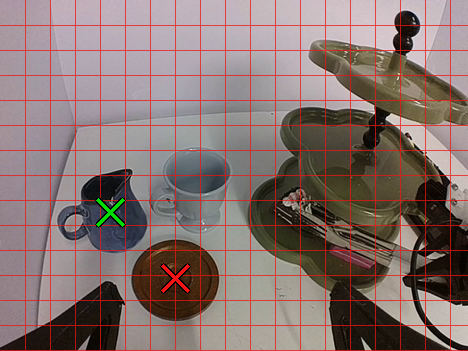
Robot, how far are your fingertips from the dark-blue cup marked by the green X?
~234 millimeters

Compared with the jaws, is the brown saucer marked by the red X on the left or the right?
left

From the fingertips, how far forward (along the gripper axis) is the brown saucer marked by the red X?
~141 millimeters

